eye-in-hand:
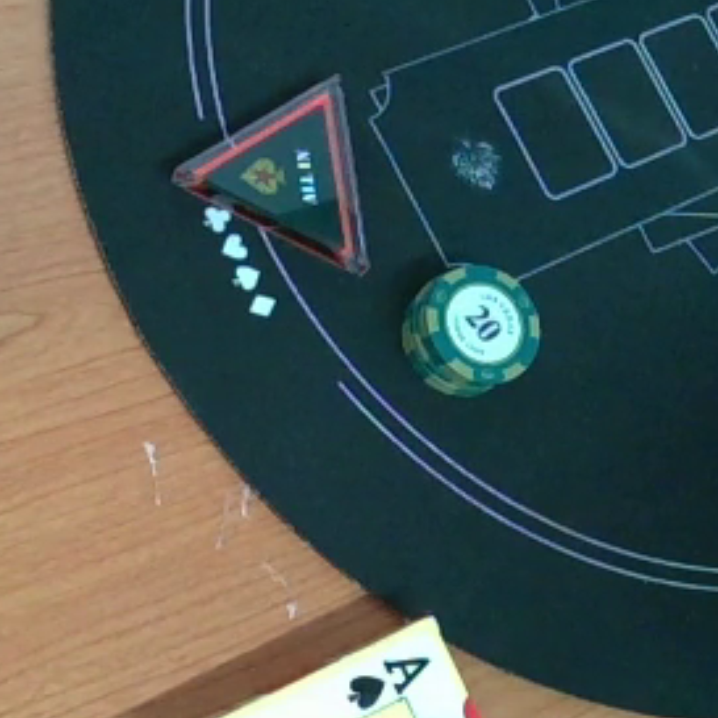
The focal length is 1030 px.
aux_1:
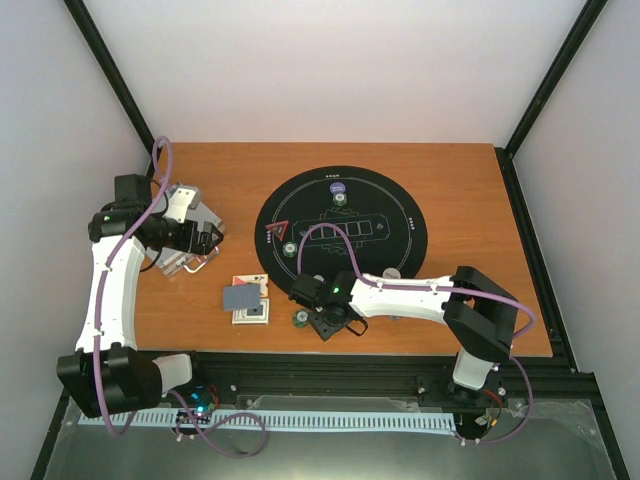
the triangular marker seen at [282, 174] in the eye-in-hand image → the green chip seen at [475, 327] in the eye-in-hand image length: 8.1 cm
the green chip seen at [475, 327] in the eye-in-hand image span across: 4.5 cm
